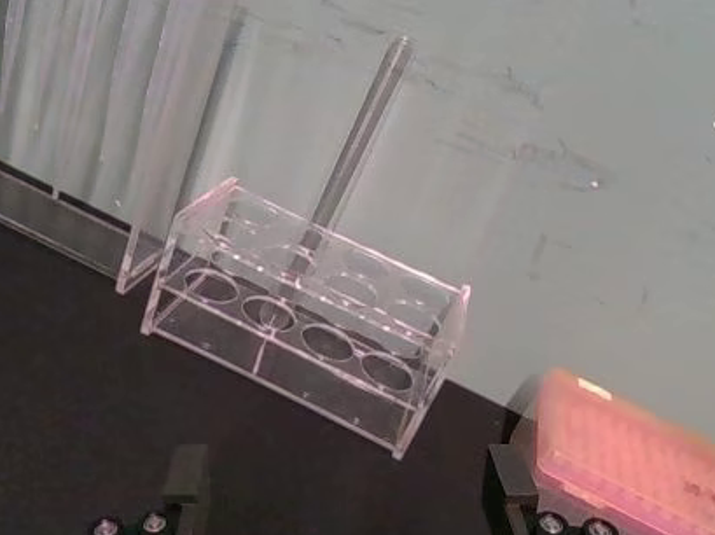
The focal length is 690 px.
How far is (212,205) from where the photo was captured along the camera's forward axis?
0.381 metres

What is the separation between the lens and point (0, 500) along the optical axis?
25.9cm

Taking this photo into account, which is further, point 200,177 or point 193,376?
point 200,177

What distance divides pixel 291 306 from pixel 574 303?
0.165m

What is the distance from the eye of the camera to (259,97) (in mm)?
403

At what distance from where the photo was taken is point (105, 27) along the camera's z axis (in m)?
0.398

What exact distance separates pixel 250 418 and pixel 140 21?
0.781 ft

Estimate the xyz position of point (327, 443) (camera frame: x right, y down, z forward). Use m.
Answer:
(-0.015, 0.089, 0.352)

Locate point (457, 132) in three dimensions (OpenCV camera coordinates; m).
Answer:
(0.055, -0.075, 0.383)

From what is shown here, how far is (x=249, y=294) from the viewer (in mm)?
412

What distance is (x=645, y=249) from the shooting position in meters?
0.384

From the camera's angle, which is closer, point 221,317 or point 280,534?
point 280,534

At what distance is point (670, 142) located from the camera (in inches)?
14.14

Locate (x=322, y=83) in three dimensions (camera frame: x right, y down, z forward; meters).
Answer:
(-0.020, -0.105, 0.390)

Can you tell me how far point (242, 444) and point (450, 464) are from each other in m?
0.116

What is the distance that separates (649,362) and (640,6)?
0.198 m

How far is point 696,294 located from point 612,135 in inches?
3.98

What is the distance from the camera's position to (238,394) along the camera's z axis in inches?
13.95

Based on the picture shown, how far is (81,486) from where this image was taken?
278 millimetres

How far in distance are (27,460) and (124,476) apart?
0.132ft
